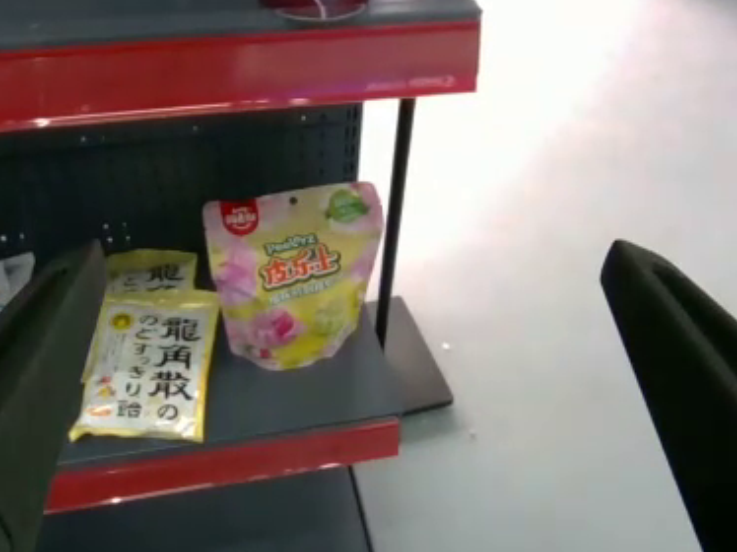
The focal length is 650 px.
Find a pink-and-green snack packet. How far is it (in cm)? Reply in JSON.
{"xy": [288, 276], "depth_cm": 64.7}
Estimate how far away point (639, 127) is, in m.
2.077
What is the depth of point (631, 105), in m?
2.169
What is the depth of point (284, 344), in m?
0.698
